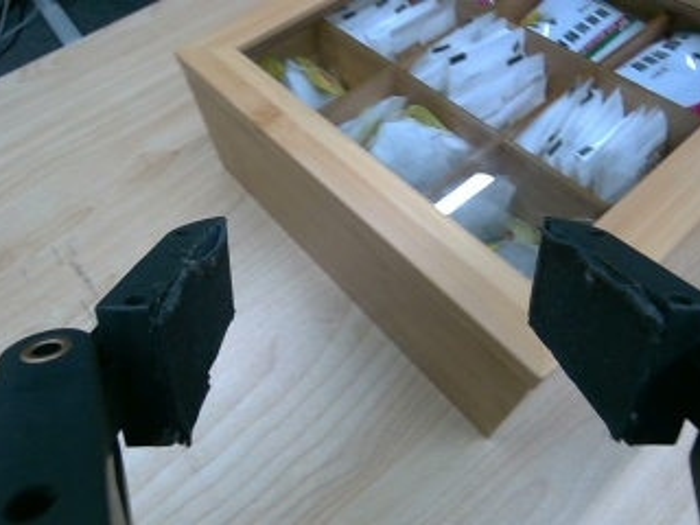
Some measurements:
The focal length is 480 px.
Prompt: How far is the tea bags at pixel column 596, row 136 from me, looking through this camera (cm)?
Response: 21.0 cm

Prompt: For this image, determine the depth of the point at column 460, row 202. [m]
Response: 0.206 m

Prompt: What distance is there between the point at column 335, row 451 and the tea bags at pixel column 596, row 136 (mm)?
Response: 183 mm

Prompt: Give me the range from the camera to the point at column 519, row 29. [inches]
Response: 9.8 in

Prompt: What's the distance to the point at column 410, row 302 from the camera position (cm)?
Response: 18.9 cm

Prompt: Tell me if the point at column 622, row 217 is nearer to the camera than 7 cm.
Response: no

